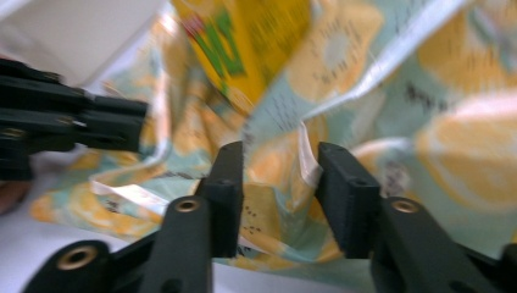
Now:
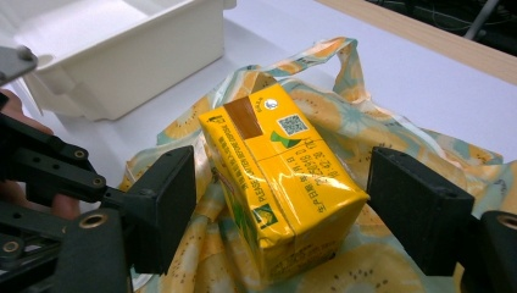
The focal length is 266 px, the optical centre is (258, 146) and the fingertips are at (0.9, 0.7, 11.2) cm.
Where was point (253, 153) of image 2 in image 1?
out of view
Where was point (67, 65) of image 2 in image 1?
[16, 20]
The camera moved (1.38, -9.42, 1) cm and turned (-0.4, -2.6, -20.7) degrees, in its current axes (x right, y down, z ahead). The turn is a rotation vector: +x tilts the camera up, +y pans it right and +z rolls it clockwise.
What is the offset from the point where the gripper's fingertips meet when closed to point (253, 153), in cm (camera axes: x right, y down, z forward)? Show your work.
Match in image 1: out of view, so can't triangulate
Estimated depth ≈ 10.2 cm
Right of the camera = (x - centre x) × depth / focal length = (253 - 258) × 10.2 / 266 = -0.2 cm
Down from the camera = (y - centre y) × depth / focal length = (153 - 146) × 10.2 / 266 = 0.3 cm
Offset = (right, down, depth) - fingertips = (-0.2, 0.3, 10.2) - (0.9, 0.7, 11.2) = (-1.1, -0.4, -1.0) cm
Between the fingers? yes
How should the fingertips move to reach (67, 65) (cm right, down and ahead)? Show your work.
Match in image 1: (16, 20)
Lens distortion: small
With the camera's turn undone = (16, 20) rotated by (0.4, 2.6, 20.7) degrees = (94, -51)
Disparity in y = -51 - 65 = -116 px
Pixels from centre = -51 - 146 = -197 px
Depth = (focal length × move down - pixels from centre × move ahead) / disparity = (266 × (-9.42) - (-197) × 1) / (-116) = (-2505.72 - (-197)) / (-116) = -2308.72 / (-116) = 19.9 cm
Right of the camera = (x - centre x) × depth / focal length = (67 - 258) × 19.9 / 266 = -14.3 cm
Down from the camera = (y - centre y) × depth / focal length = (65 - 146) × 19.9 / 266 = -6.1 cm
Offset = (right, down, depth) - fingertips = (-14.3, -6.1, 19.9) - (0.9, 0.7, 11.2) = (-15.2, -6.8, 8.7) cm
Between the fingers? no
